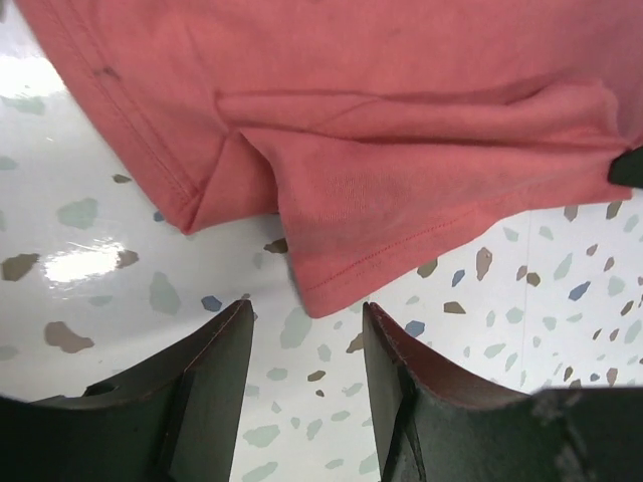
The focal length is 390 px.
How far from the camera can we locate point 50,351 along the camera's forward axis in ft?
0.55

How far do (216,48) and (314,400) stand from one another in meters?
0.18

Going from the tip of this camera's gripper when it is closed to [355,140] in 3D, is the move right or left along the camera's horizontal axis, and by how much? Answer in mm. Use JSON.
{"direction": "right", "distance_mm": 20}

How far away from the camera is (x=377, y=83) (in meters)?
0.18

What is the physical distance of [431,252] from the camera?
213 mm

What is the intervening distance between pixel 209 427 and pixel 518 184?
0.18 m

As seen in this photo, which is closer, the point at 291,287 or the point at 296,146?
the point at 296,146

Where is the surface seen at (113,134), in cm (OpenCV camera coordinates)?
(-8.4, -4.3, 15.1)

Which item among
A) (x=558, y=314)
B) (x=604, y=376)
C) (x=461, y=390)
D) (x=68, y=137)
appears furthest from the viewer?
(x=604, y=376)

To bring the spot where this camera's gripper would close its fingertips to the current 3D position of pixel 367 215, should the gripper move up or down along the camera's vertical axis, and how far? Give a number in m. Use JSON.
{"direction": "up", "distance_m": 0.037}

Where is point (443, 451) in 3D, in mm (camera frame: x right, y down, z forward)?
(16, 29, 54)

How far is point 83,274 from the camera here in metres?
0.16

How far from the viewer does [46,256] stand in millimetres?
156

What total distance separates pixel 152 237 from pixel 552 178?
7.89 inches

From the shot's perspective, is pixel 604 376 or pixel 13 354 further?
pixel 604 376

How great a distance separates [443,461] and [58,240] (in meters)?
0.16

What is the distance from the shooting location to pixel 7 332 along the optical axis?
159 mm

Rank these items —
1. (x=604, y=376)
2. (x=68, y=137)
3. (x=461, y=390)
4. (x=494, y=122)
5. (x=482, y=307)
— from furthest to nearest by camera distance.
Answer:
(x=604, y=376) > (x=482, y=307) > (x=494, y=122) > (x=68, y=137) > (x=461, y=390)

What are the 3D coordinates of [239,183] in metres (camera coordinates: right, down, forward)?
(-0.037, -0.026, 0.164)

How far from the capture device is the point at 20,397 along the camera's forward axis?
0.17m

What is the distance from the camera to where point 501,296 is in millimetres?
249

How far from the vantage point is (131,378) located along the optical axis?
0.08 meters

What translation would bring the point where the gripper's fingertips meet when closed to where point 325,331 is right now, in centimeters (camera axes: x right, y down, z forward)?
(0.7, 2.3, 6.3)

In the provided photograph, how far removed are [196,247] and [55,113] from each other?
72 millimetres

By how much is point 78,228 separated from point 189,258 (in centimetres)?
4.5

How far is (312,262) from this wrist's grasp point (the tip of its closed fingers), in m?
0.04
